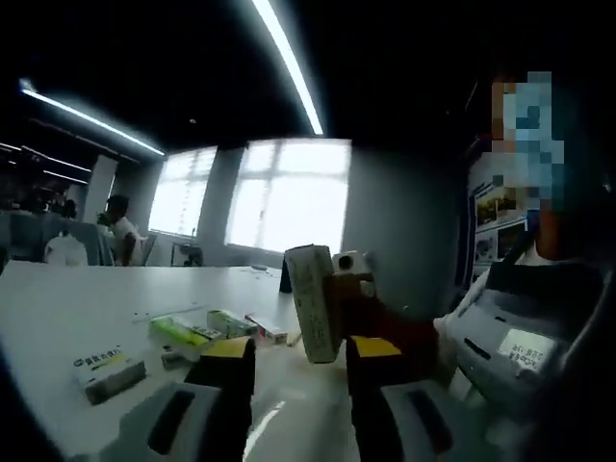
distance camera the point at x=410, y=223
No need to be exact.
The depth is 7 ft.

Report the depth value at the point at x=386, y=204. No need to be exact.
Maybe 8 ft.

Give the depth of the point at x=225, y=286 relative to the camera. No need to be exact.
Approximately 3 ft.

The point at x=300, y=92 or the point at x=281, y=325: which one is farther away from the camera?
the point at x=300, y=92

